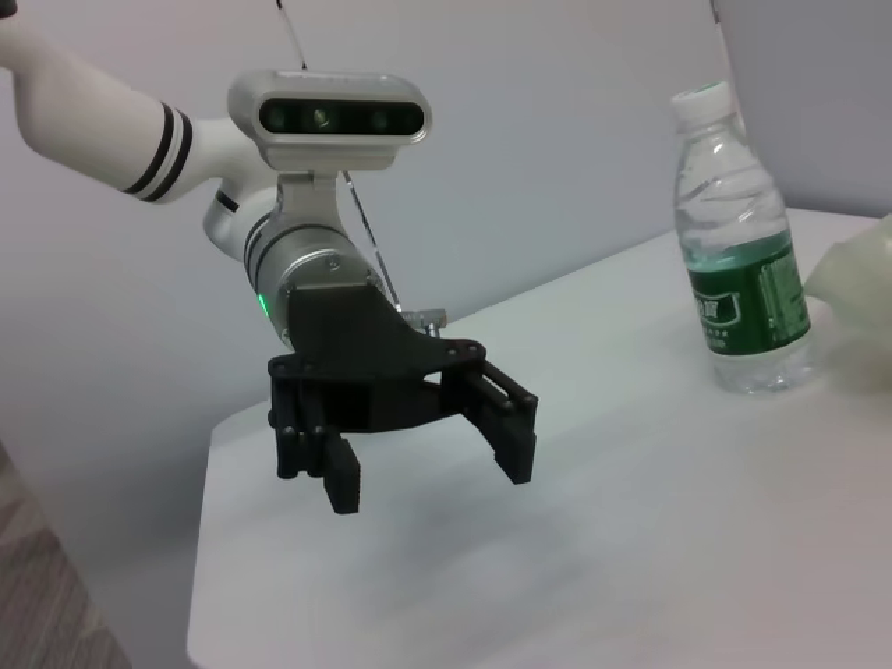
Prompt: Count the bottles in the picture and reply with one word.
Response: One

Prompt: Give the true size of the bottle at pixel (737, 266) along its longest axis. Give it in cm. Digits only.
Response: 17.7

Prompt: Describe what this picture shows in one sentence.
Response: A white robot arm with a black gripper and a mounted camera hangs over a white table, with a clear plastic bottle with a green label and a pale, partly visible object to the right.

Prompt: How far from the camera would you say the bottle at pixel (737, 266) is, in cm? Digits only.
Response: 46.6

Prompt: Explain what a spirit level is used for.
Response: A spirit level is used to check whether a surface is perfectly horizontal or vertical.

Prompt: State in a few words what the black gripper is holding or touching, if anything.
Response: Nothing, it is empty.

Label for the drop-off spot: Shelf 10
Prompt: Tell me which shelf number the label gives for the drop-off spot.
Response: The label gives shelf 10.

